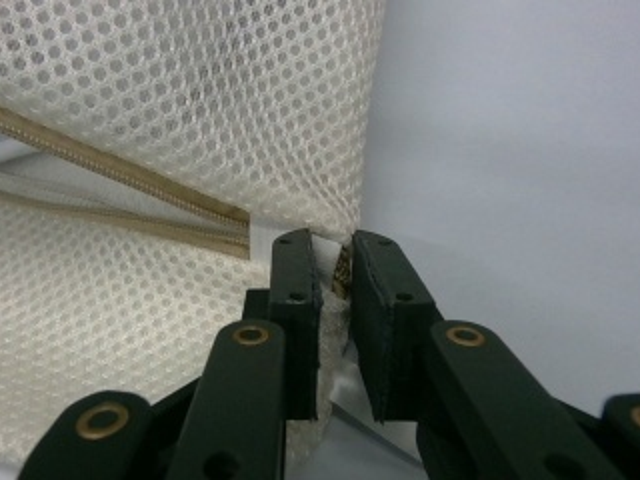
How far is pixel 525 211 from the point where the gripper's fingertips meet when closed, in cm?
6.0

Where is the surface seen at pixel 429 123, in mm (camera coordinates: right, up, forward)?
(35, 38, 143)

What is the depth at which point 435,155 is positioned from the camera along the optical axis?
138mm

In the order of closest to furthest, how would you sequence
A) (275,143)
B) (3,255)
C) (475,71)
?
(275,143), (3,255), (475,71)

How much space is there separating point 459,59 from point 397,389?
0.126 meters

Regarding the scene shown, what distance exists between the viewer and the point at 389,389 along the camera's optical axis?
7.5 centimetres

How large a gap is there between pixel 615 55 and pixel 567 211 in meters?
0.069

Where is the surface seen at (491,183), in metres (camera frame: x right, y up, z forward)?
(0.051, 0.017, 0.132)

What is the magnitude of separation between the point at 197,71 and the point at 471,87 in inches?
3.68

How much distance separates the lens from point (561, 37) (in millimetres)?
160

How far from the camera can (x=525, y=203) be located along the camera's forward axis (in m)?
0.128

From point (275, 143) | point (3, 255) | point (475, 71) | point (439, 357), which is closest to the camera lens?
point (439, 357)

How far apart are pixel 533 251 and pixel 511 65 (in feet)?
0.233

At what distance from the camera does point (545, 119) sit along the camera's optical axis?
0.142 m

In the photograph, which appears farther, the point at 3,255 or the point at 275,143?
the point at 3,255

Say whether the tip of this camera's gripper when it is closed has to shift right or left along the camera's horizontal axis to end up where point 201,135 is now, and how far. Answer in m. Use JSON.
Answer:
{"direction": "left", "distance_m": 0.032}

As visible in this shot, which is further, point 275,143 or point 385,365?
point 275,143

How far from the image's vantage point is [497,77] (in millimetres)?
151

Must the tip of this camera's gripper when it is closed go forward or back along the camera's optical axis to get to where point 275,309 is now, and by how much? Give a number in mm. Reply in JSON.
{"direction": "back", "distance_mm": 39}

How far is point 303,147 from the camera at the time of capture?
0.337 ft

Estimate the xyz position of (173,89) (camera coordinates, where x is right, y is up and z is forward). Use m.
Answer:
(-0.038, 0.039, 0.108)

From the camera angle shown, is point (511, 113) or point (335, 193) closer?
point (335, 193)

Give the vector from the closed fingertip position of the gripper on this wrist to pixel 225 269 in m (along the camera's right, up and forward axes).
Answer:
(-0.027, -0.001, 0.001)

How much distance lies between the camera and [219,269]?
0.372ft

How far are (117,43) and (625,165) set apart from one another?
143 millimetres

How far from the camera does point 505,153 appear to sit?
136 millimetres

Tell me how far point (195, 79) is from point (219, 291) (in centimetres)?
5.5
